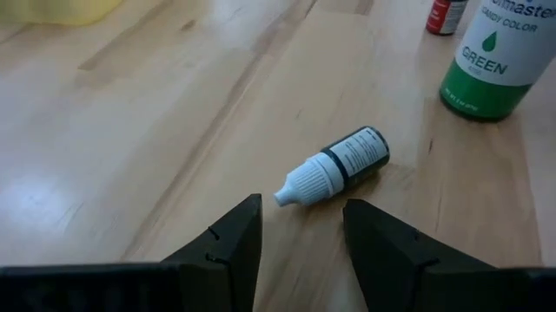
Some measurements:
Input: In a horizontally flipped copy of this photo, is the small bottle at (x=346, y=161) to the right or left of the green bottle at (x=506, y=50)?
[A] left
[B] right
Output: B
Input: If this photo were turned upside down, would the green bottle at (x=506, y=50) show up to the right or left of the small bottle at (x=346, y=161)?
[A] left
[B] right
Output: A
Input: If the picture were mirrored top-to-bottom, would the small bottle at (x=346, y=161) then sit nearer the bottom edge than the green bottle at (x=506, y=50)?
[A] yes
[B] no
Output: B
